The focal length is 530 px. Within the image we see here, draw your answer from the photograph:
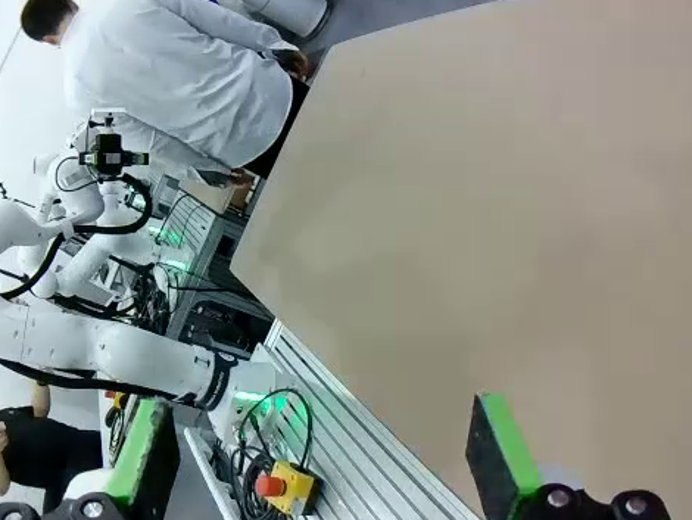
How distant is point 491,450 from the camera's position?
117 millimetres

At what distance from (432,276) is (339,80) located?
636 mm

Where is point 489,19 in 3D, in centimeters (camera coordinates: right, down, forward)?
(21.8, -35.4, 71.7)

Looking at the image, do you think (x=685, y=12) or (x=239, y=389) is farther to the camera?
(x=239, y=389)

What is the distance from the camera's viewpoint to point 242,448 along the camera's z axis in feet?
3.481

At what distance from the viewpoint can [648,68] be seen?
17.94 inches

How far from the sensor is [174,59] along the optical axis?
4.440 feet

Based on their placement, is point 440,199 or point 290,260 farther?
point 290,260

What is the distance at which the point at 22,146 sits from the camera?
304.7 centimetres

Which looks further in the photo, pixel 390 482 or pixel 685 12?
pixel 390 482

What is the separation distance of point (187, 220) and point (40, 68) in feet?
6.242

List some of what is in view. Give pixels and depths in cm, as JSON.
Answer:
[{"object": "white coat", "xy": [175, 67], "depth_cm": 136.4}, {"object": "red stop button", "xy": [273, 486], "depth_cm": 83.6}, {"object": "tabletop", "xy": [536, 198], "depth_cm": 53.5}]

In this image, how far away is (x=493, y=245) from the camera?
22.26 inches

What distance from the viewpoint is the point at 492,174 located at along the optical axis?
60.7 cm

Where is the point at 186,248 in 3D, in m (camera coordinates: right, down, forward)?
(-0.649, -0.049, 2.097)

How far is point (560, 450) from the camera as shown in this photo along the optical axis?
1.331 ft

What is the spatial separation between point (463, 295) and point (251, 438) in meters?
0.687

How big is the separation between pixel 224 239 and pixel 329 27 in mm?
2657
